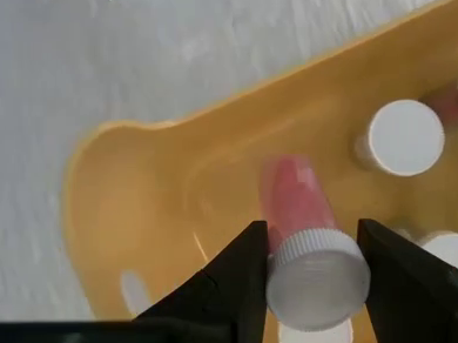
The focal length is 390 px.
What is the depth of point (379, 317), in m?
0.089
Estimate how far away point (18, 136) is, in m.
0.193
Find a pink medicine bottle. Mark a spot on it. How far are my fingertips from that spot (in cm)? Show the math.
Where the fingertips would meet: pixel (320, 242), depth ~ 10.9 cm
Pink medicine bottle: pixel (318, 271), depth ~ 8.6 cm
Ahead = object depth - fingertip depth = 8.6 - 10.9 = -2.3 cm
Right of the fingertips ~ -0.3 cm
Down from the fingertips ~ 0.3 cm
Straight-line distance = sqrt(ahead**2 + right**2 + down**2) = sqrt((-2.3)**2 + (-0.3)**2 + 0.3**2) = 2.3 cm
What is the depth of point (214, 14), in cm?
18.8
